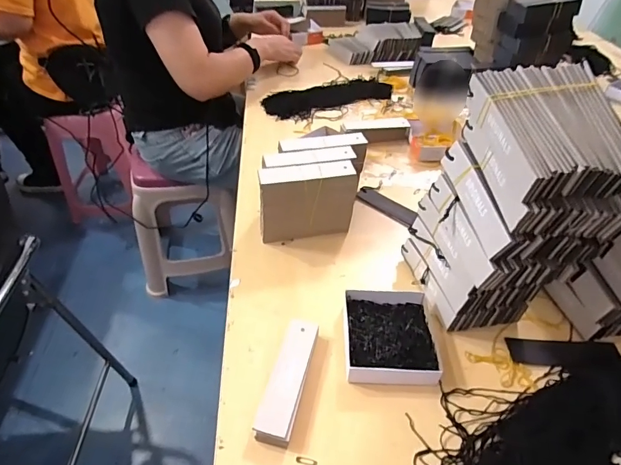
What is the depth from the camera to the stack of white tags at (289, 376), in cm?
42.2
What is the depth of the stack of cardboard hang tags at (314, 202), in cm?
56.5
